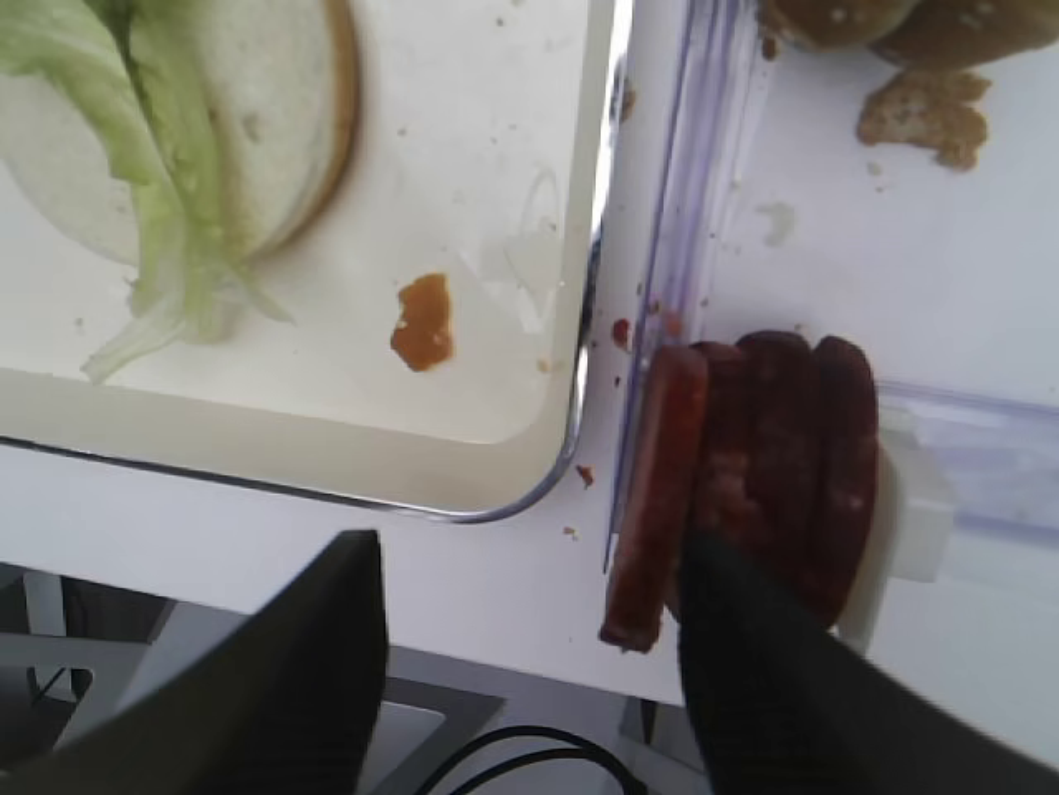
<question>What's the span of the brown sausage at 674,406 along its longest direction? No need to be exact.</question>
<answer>0.06 m</answer>
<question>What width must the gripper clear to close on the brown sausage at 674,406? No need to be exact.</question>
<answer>0.01 m</answer>
